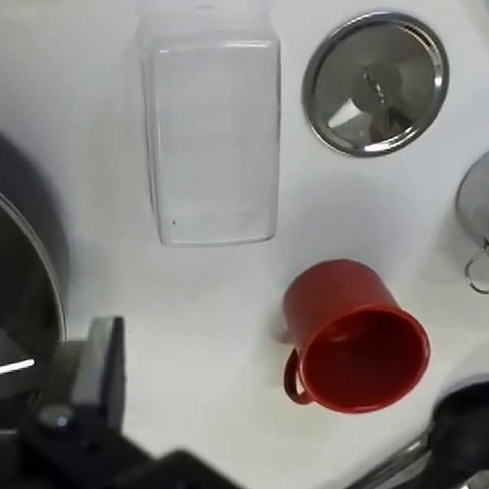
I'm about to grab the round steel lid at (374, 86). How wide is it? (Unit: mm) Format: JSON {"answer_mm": 96}
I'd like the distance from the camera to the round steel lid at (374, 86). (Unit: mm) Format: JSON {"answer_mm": 496}
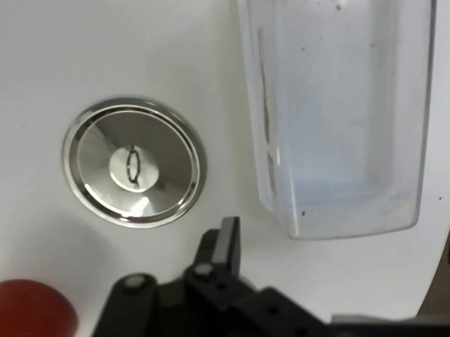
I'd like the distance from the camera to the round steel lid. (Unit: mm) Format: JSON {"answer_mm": 273}
